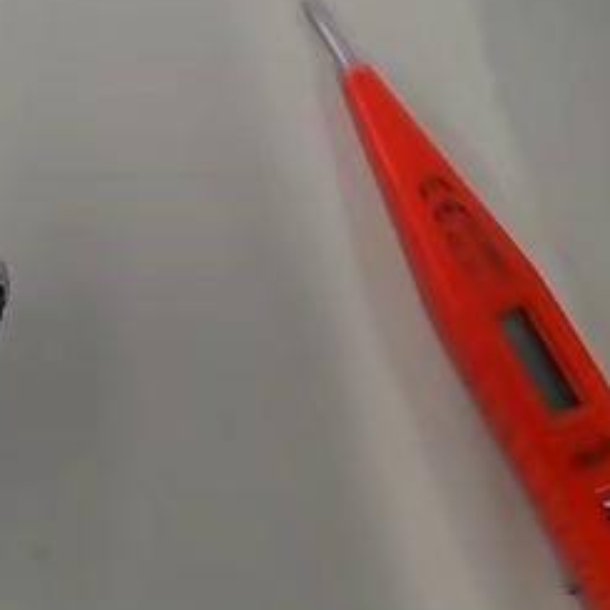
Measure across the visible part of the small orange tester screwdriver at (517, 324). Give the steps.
Actual span ≈ 2.0 cm
Opposite edges: (455, 363), (555, 302)
Span in the image = √((555 − 455)² + (363 − 302)²) = 117 px
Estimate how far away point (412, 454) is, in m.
0.156
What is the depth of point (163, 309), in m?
0.161
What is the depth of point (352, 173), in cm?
18.0
